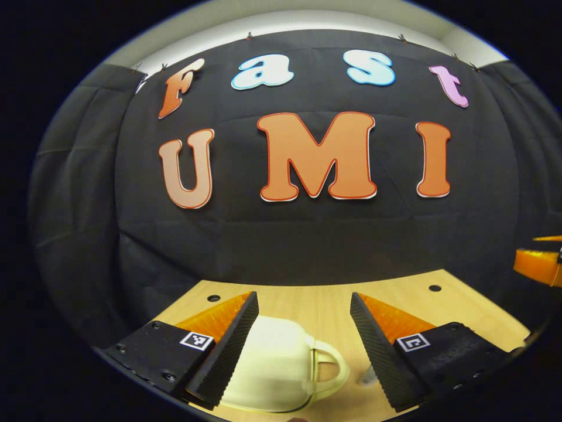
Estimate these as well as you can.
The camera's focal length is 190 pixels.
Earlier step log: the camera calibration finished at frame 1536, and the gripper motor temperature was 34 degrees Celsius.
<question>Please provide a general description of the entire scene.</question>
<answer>A fisheye view shows two gripper fingers with orange inner parts and square black-and-white markers above a light wooden table, with a pale cup between them. Behind the table hangs a black cloth backdrop bearing colorful letters that read "Fast UMI". Part of another orange object is visible at the right edge.</answer>
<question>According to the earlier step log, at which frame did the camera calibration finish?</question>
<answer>Frame 1536.</answer>
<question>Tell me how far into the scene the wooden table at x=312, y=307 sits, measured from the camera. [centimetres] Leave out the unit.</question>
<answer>57.5</answer>
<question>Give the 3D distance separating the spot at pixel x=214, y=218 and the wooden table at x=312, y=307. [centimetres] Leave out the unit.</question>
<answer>51.0</answer>
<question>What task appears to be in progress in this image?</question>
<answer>The gripper appears to be positioned to grasp or manipulate an object on the table.</answer>
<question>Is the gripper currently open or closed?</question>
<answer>The gripper is open.</answer>
